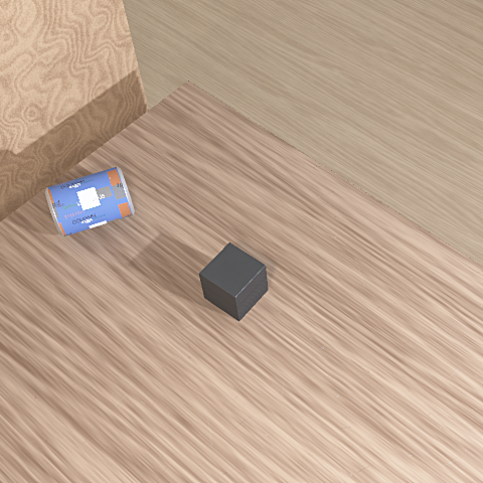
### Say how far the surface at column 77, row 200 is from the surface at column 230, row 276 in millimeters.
253

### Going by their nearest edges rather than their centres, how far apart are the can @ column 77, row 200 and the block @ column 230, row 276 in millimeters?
165

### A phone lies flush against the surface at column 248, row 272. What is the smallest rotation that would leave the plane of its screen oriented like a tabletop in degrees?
0

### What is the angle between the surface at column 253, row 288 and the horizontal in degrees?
90

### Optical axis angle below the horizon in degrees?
54

